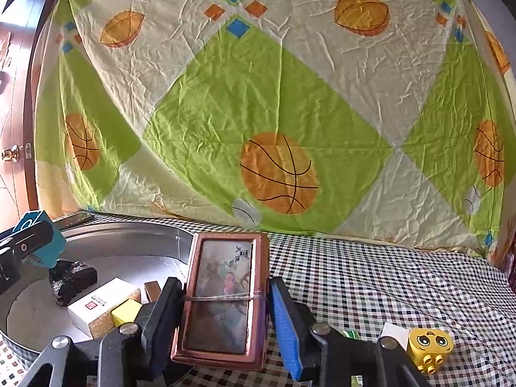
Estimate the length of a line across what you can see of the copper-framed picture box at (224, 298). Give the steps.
Real span ≈ 3.9 cm
Endpoints: (185, 294), (266, 303)
Apparent span = √((266 − 185)² + (303 − 294)²) = 81 px
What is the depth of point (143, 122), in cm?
48.6
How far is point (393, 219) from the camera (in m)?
0.40
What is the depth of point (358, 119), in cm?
36.4
